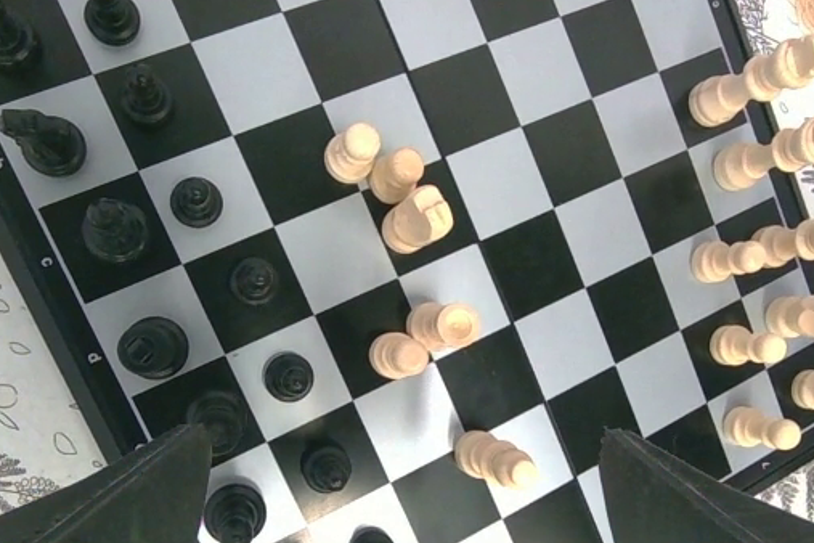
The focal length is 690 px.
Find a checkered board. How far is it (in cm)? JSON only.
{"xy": [516, 66], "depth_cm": 24.8}
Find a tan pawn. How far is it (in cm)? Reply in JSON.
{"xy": [397, 171], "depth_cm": 21.0}
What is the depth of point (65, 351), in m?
0.209
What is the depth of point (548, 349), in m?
0.253
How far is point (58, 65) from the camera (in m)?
0.207
